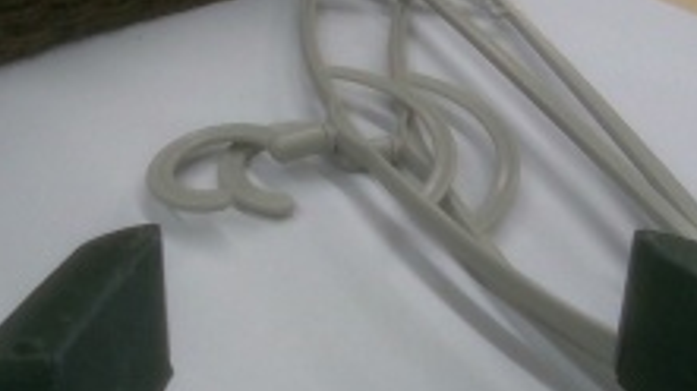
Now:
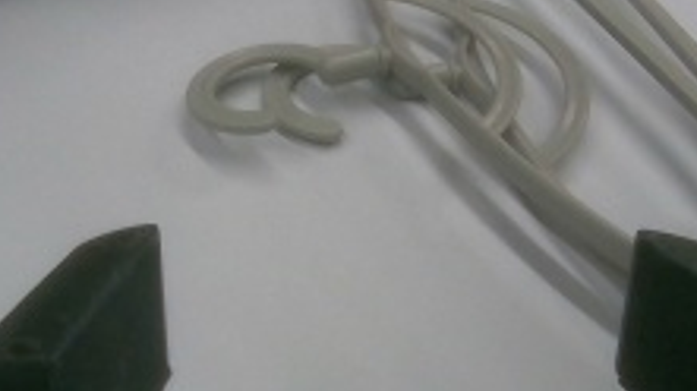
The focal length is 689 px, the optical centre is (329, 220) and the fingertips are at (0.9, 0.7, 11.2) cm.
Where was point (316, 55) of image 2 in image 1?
[267, 133]
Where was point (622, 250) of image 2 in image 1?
[552, 309]
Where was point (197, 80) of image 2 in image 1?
[156, 161]
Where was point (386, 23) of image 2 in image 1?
[331, 101]
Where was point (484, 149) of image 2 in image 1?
[423, 218]
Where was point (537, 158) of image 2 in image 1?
[472, 223]
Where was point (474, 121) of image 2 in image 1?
[412, 191]
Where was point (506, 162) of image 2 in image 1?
[443, 229]
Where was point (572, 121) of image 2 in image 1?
[504, 187]
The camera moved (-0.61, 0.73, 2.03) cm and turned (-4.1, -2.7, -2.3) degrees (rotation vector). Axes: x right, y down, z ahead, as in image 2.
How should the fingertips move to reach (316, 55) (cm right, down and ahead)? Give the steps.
Match in image 1: (267, 133)
Lens distortion: small
Without the rotation = (267, 133) rotated by (4.1, 2.7, 2.3) degrees = (304, 81)
Shift in y = 81 - 55 = 26 px
Pixels from centre = 81 - 220 = -139 px
Depth = (focal length * move down - pixels from centre * move ahead) / shift = (689 * 0.73 - (-139) * 2.03) / 26 = (502.97 - (-282.17)) / 26 = 785.14 / 26 = 30.2 cm
Right of the camera = (x - centre x) * depth / focal length = (316 - 329) * 30.2 / 689 = -0.6 cm
Down from the camera = (y - centre y) * depth / focal length = (55 - 220) * 30.2 / 689 = -7.2 cm
Offset = (right, down, depth) - fingertips = (-0.6, -7.2, 30.2) - (0.9, 0.7, 11.2) = (-1.5, -7.9, 19.0) cm
Would closing now pinch that exact spot? no
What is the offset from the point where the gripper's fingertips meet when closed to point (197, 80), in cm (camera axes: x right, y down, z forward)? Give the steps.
Match in image 1: (156, 161)
Lens distortion: small
Without the rotation = (156, 161) rotated by (4.1, 2.7, 2.3) degrees = (192, 106)
Shift in y = 106 - 80 = 26 px
Pixels from centre = 106 - 220 = -114 px
Depth = (focal length * move down - pixels from centre * move ahead) / shift = (689 * 0.73 - (-114) * 2.03) / 26 = (502.97 - (-231.42)) / 26 = 734.39 / 26 = 28.2 cm
Right of the camera = (x - centre x) * depth / focal length = (197 - 329) * 28.2 / 689 = -5.4 cm
Down from the camera = (y - centre y) * depth / focal length = (80 - 220) * 28.2 / 689 = -5.7 cm
Offset = (right, down, depth) - fingertips = (-5.4, -5.7, 28.2) - (0.9, 0.7, 11.2) = (-6.3, -6.4, 17.0) cm
Would closing now pinch that exact spot? no
